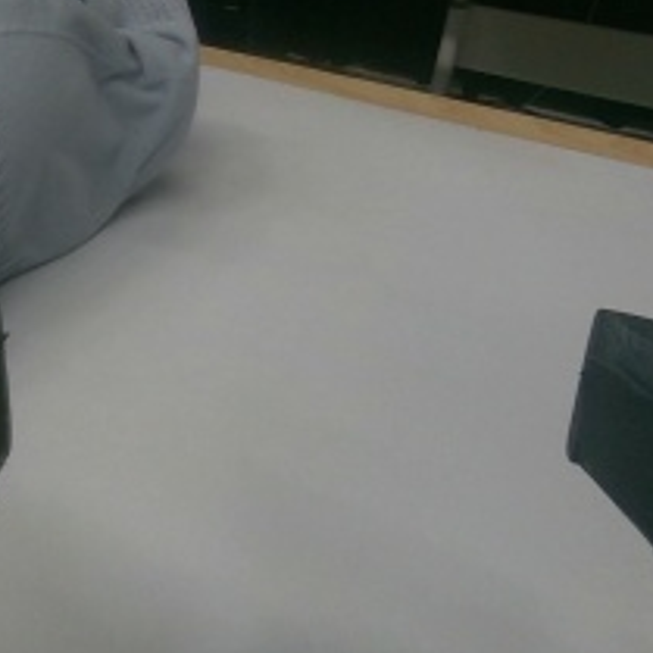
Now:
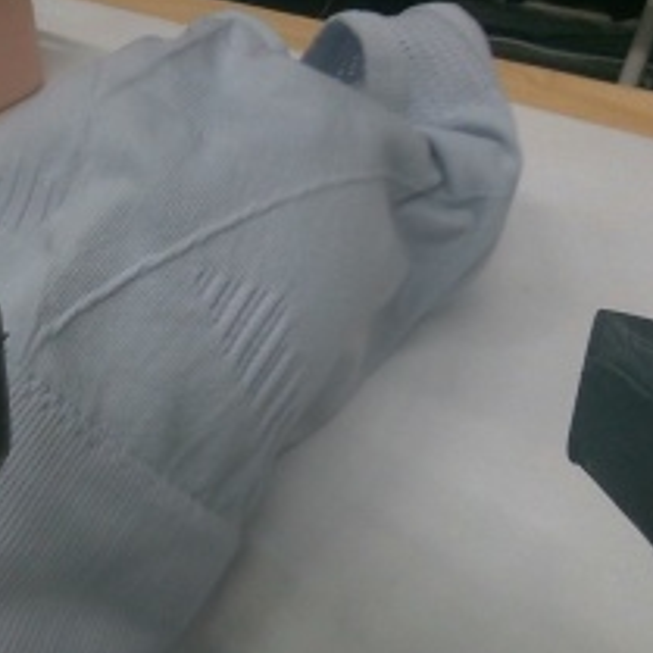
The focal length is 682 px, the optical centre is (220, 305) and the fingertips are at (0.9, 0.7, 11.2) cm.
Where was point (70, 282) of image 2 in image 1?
out of view
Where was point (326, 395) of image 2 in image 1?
[41, 201]
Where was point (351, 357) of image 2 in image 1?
[62, 175]
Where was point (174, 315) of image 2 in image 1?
out of view
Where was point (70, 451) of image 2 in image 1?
out of view
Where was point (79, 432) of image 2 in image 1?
out of view
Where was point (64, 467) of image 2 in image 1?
out of view
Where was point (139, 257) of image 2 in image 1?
out of view
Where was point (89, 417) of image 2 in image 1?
out of view
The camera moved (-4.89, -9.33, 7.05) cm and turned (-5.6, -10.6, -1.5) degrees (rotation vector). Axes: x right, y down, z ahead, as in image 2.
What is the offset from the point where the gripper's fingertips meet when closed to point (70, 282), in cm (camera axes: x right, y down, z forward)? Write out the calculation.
Same point in image 1: out of view, so can't triangulate
Depth by eye ≈ 15.1 cm
Right of the camera = (x − centre x) × depth / focal length = (70 − 220) × 15.1 / 682 = -3.3 cm
Down from the camera = (y − centre y) × depth / focal length = (282 − 305) × 15.1 / 682 = -0.5 cm
Offset = (right, down, depth) − fingertips = (-3.3, -0.5, 15.1) − (0.9, 0.7, 11.2) = (-4.2, -1.2, 3.9) cm
Would the fingertips close on that exact spot? no
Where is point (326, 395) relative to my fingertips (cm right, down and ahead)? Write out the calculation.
Same point in image 1: (41, 201)
Lens distortion: small
Corrected for the turn = (41, 201) rotated by (5.6, 10.6, 1.5) degrees = (173, 133)
Shift in y = 133 − 395 = -262 px
Pixels from centre = 133 − 305 = -172 px
Depth = (focal length × move down − pixels from centre × move ahead) / shift = (682 × (-9.33) − (-172) × 7.05) / (-262) = (-6363.06 − (-1212.6)) / (-262) = -5150.46 / (-262) = 19.7 cm
Right of the camera = (x − centre x) × depth / focal length = (326 − 220) × 19.7 / 682 = 3.1 cm
Down from the camera = (y − centre y) × depth / focal length = (395 − 305) × 19.7 / 682 = 2.6 cm
Offset = (right, down, depth) − fingertips = (3.1, 2.6, 19.7) − (0.9, 0.7, 11.2) = (2.2, 1.9, 8.5) cm
Would the fingertips close on that exact spot? no
